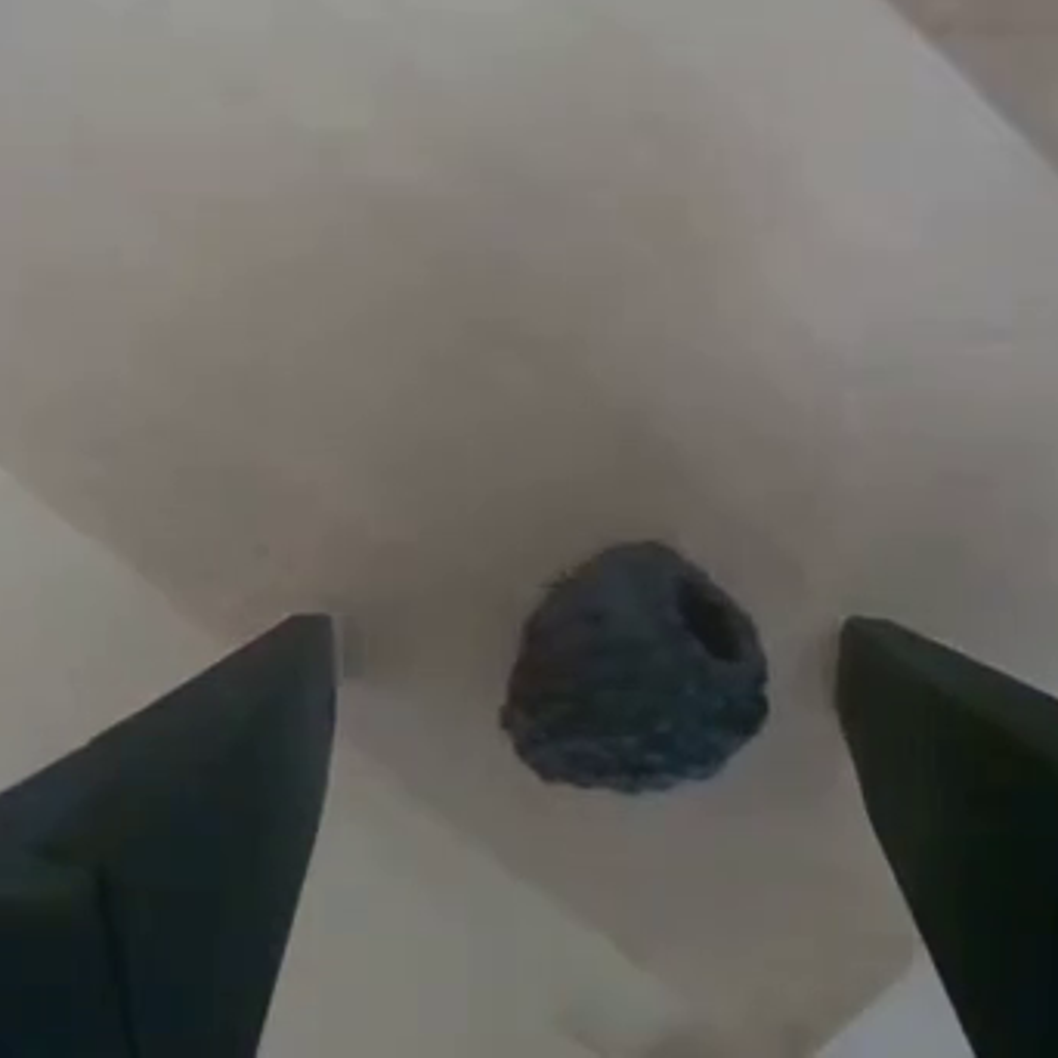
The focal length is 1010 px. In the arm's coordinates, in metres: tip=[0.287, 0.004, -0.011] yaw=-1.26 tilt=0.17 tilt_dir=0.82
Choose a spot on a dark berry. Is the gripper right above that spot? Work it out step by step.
Dark berry: pixel (638, 679)
Spot straight below the gripper: (609, 664)
Offset right in the picture ≈ 0.003 m
Offset up in the picture ≈ 0.002 m
Picture right, in the arm's axes = (cos(yaw), sin(yaw)) = (cos(-1.26), sin(-1.26)) = (0.306, -0.952)
Picture up, in the arm's axes = (-sin(yaw), cos(yaw)) = (0.952, 0.306)
Move = offset right * picture right + offset up * picture up = 0.003 * (0.306, -0.952) + 0.002 * (0.952, 0.306) = (0.003, -0.002) m
Target = tip + move = (0.287, 0.004) + (0.003, -0.002) = (0.290, 0.002) m
Distance to move = sqrt(0.003^2 + (-0.002)^2) = 0.004 m
Lined up (within 0.02 m)? 0.004 < 0.02, so yes
